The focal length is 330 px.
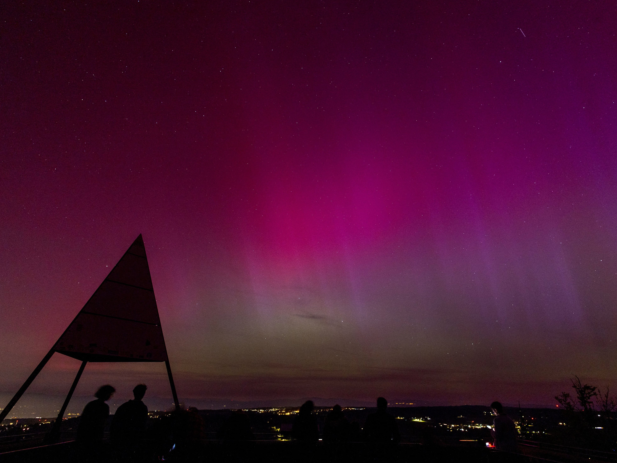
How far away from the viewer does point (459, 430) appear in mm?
8135

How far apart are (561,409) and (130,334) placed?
6384cm

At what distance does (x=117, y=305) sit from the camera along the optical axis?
20.6ft

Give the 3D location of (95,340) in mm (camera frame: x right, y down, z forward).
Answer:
(-3509, 1828, 5791)

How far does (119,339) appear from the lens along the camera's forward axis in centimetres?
612

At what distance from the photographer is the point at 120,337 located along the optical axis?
6.15 meters

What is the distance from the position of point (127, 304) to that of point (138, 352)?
900 mm

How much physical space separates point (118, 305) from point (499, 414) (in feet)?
25.0

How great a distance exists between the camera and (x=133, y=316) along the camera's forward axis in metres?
6.45

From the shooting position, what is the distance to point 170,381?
21.3 feet

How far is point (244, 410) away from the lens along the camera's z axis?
624 centimetres

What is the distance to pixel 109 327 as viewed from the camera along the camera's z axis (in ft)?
19.8

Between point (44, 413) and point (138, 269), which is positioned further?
point (44, 413)

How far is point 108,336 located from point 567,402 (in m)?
64.7

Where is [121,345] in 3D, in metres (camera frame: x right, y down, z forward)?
(-3.28, 2.03, 6.12)

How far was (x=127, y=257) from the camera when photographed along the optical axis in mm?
6885

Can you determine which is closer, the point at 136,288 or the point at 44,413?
the point at 136,288

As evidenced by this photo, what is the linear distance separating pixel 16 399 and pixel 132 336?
166 centimetres

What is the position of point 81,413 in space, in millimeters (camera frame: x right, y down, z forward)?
(-3465, 2819, 5381)

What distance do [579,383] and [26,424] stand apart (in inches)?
2506
